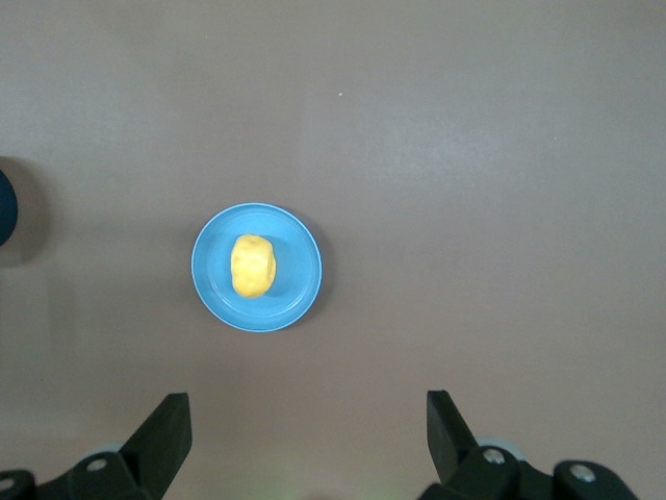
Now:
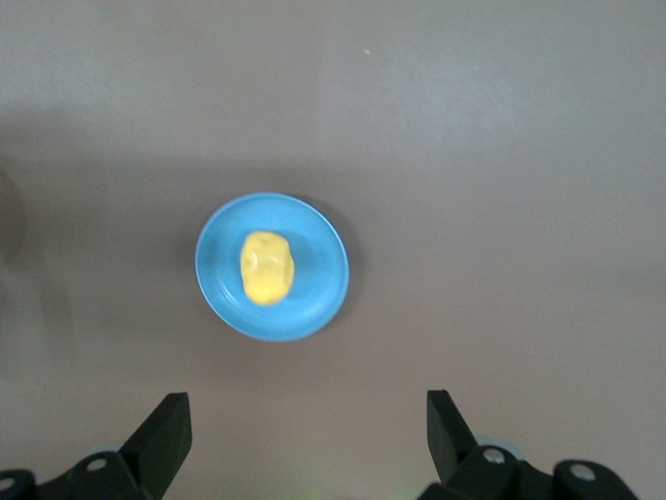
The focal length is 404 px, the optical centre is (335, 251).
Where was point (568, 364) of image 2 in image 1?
[510, 358]
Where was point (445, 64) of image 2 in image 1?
[402, 105]
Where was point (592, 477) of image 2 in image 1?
on the gripper
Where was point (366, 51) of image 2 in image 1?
[340, 94]
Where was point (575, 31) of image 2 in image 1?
[500, 85]
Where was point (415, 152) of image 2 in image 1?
[379, 174]
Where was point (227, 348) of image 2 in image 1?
[214, 341]
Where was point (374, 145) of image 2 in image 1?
[345, 167]
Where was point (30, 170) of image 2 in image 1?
[55, 180]
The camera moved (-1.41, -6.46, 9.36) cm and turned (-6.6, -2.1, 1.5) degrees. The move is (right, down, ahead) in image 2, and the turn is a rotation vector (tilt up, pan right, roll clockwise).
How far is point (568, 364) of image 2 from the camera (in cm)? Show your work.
In image 1: (510, 358)
Lens distortion: small
With the camera's turn undone = (510, 358) rotated by (6.6, 2.1, -1.5) degrees = (526, 306)
Parallax in y = 306 - 364 = -58 px
Pixels from centre = 306 - 251 = 55 px
Depth = (focal length * move down - pixels from centre * move ahead) / parallax = (404 * (-6.46) - 55 * 9.36) / (-58) = (-2609.84 - 514.8) / (-58) = -3124.64 / (-58) = 53.9 cm
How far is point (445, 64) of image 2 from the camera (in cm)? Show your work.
In image 1: (402, 105)
Lens distortion: small
With the camera's turn undone = (402, 105) rotated by (6.6, 2.1, -1.5) degrees = (416, 47)
Parallax in x = 416 - 445 = -29 px
Pixels from centre = 416 - 335 = 81 px
Depth = (focal length * move right - pixels from centre * move ahead) / parallax = (404 * (-1.41) - 81 * 9.36) / (-29) = (-569.64 - 758.16) / (-29) = -1327.8 / (-29) = 45.8 cm
